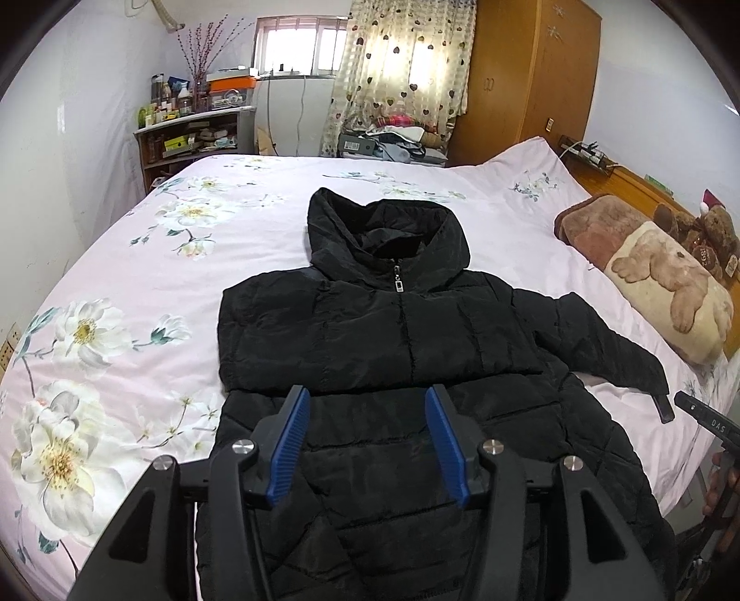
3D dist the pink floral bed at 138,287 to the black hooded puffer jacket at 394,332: 403 mm
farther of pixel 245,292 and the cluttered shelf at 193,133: the cluttered shelf at 193,133
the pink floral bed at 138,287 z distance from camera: 351 mm
